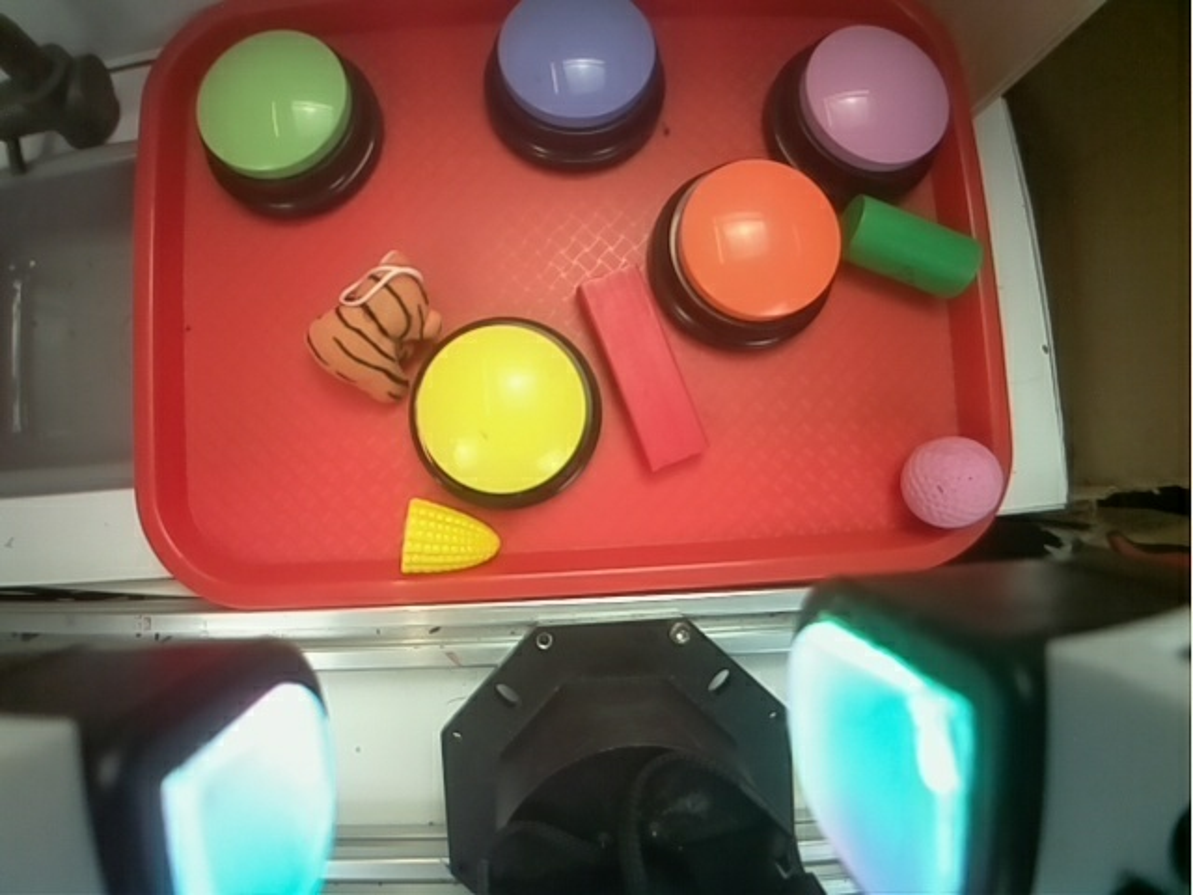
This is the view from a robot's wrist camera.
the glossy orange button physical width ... 0.075 m
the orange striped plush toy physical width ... 0.052 m
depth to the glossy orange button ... 0.259 m
